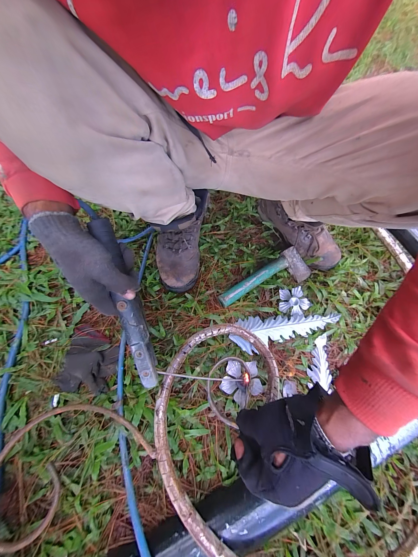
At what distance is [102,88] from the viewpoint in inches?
6.48

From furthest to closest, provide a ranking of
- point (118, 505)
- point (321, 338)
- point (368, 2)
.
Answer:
1. point (321, 338)
2. point (118, 505)
3. point (368, 2)

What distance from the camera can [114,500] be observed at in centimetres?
33.2

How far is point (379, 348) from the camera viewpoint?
17.9cm

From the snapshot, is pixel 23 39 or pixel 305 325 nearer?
pixel 23 39

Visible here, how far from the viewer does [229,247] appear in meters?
0.57

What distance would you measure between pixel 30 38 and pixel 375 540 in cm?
72.5

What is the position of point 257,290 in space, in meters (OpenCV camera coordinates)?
(0.124, 0.031, 0.525)

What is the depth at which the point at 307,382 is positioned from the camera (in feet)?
1.40

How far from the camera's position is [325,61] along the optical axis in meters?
0.16

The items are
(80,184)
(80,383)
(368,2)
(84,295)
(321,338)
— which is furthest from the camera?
(321,338)

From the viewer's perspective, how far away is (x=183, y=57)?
15.6 centimetres

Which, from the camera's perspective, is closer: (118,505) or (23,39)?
(23,39)

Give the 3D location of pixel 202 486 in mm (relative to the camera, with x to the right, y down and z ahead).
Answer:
(-11, 361, 354)

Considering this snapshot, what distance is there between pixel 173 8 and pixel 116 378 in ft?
1.62

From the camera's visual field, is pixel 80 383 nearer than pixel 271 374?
No

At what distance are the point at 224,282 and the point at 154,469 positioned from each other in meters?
0.40

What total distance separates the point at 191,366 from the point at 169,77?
0.43 m

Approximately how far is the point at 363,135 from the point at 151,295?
0.46 m

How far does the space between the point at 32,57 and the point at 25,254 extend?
20.04 inches

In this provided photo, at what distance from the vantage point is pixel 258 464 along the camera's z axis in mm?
240

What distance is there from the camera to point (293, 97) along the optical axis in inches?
7.42

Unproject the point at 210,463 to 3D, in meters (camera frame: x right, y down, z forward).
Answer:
(0.003, 0.332, 0.365)
